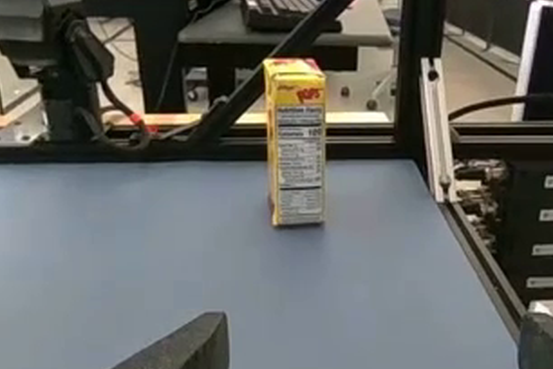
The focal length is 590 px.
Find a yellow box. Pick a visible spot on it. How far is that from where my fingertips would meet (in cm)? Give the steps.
Where the fingertips would meet: pixel (377, 337), depth: about 11.0 cm
Yellow box: pixel (295, 78), depth: about 42.5 cm
Ahead = object depth - fingertip depth = 42.5 - 11.0 = 31.5 cm
Right of the fingertips: about -3.0 cm
Down from the fingertips: about -13.2 cm
Distance = sqrt(ahead^2 + right^2 + down^2) = sqrt(31.5^2 + (-3.0)^2 + (-13.2)^2) = 34.3 cm
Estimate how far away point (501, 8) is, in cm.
495.6
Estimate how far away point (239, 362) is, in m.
0.335
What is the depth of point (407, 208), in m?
0.516
